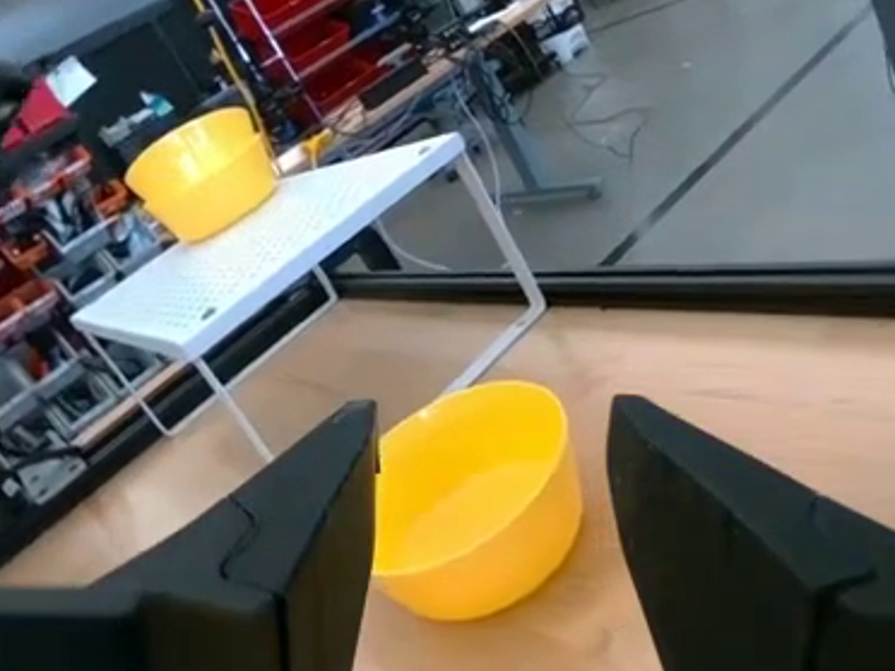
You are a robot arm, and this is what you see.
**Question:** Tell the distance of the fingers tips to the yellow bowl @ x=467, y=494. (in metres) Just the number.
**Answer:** 0.292

